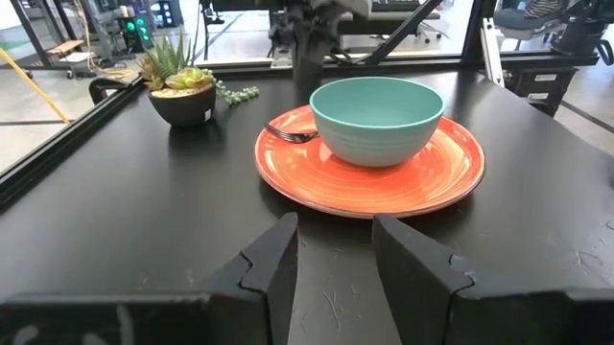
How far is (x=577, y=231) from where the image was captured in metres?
0.28

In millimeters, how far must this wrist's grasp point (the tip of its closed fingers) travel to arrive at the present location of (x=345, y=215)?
170

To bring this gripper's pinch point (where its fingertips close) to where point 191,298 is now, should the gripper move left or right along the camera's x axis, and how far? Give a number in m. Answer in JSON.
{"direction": "left", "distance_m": 0.024}

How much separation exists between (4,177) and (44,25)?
4.91 metres

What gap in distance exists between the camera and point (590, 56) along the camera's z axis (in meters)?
0.68

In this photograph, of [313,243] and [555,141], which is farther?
[555,141]

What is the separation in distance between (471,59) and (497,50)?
55mm

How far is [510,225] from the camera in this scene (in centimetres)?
28.7

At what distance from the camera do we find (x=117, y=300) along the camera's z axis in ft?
0.12

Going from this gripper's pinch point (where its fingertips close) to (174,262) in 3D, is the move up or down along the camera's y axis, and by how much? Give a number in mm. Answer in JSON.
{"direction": "down", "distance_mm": 57}

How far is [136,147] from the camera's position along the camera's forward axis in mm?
446

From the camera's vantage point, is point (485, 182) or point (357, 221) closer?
point (357, 221)

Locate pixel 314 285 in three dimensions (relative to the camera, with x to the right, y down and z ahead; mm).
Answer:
(4, 86, 245)

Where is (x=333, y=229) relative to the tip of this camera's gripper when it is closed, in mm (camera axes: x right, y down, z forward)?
(12, 32, 185)

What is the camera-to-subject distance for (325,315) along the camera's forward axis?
0.22 m

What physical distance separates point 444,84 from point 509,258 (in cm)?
42.9

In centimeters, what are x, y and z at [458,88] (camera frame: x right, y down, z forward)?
(27.8, -16.3, 57.8)

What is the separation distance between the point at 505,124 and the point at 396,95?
0.18 metres

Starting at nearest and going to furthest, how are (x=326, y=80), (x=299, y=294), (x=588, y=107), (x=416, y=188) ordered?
(x=299, y=294) → (x=416, y=188) → (x=326, y=80) → (x=588, y=107)

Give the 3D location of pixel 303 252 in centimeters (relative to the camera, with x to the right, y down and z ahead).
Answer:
(-0.5, 6.8, 27.2)

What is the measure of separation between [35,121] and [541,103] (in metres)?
3.53

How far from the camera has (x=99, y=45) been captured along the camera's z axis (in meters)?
3.97

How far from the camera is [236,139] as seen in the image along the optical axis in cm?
45.3

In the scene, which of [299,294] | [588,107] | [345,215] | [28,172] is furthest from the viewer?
[588,107]

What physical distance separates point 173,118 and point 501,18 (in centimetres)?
351.7

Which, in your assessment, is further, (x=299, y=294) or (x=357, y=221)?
(x=357, y=221)

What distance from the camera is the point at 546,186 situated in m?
0.33
